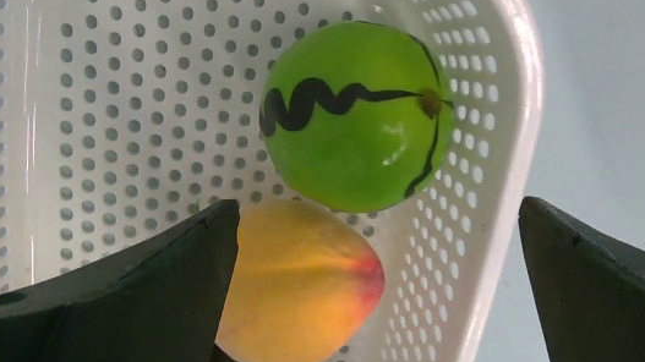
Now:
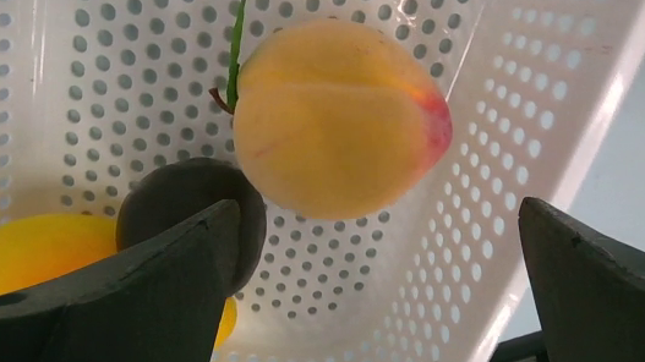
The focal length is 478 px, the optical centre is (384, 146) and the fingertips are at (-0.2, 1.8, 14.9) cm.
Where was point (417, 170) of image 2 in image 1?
[355, 324]
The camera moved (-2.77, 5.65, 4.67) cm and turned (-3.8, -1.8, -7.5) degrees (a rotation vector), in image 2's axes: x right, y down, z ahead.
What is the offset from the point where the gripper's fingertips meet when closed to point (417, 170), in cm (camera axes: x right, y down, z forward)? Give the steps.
In image 1: (355, 324)
Lens distortion: small
Corrected for the turn = (355, 324) rotated by (3.8, 1.8, 7.5) degrees = (350, 284)
Shift in y = 284 - 170 = 114 px
Pixels from centre = 284 - 146 = 138 px
Depth = (focal length * move down - pixels from centre * move ahead) / shift = (478 * 5.65 - 138 * 4.67) / 114 = (2700.7 - 644.46) / 114 = 2056.24 / 114 = 18.0 cm
Right of the camera = (x - centre x) * depth / focal length = (417 - 384) * 18.0 / 478 = 1.2 cm
Down from the camera = (y - centre y) * depth / focal length = (170 - 146) * 18.0 / 478 = 0.9 cm
Offset = (right, down, depth) - fingertips = (1.2, 0.9, 18.0) - (-0.2, 1.8, 14.9) = (1.4, -0.9, 3.1) cm
Between the fingers? no
